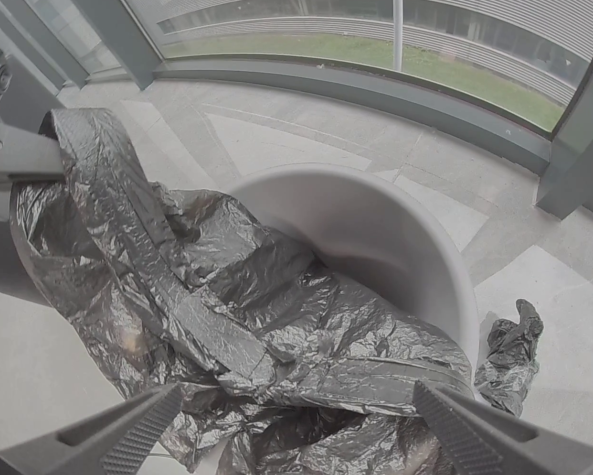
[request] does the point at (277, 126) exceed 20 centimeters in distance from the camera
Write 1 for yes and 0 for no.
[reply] 1
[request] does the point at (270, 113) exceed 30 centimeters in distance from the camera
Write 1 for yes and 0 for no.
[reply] 1
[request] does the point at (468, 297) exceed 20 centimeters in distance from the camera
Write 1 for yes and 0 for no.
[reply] 0
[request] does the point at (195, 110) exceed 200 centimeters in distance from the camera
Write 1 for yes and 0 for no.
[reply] 0
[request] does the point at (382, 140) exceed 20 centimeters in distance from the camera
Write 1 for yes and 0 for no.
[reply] 1
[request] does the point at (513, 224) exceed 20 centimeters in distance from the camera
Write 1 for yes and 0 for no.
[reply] 1
